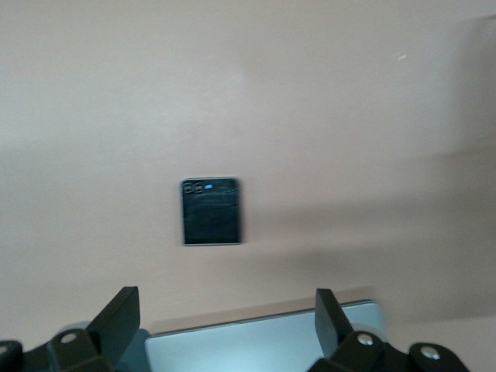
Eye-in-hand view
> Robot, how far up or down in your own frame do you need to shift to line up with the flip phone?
0.5 cm up
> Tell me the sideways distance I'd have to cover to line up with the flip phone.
3.5 cm to the left
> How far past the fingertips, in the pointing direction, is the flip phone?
20.7 cm
